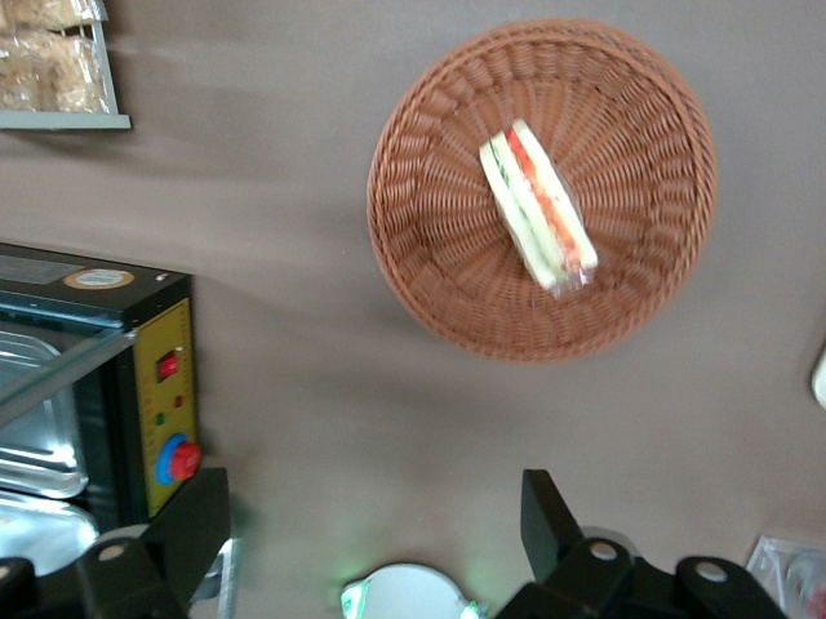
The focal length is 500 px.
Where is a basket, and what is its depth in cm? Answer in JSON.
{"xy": [439, 276], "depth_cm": 50.7}
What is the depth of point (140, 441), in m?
0.497
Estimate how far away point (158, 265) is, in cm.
55.2
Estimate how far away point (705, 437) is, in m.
0.549
